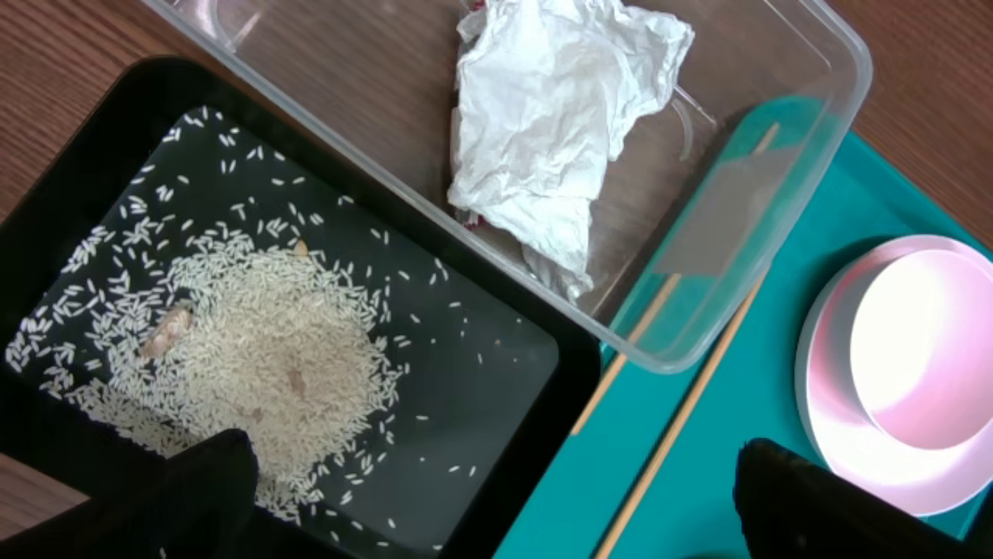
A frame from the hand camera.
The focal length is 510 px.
gripper line-up move for the tissue: 1 inch right, 2 inches up.
tool tip to the black tray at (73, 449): 10 inches.
the tissue offset from fingertips along pointing direction: 8 inches.
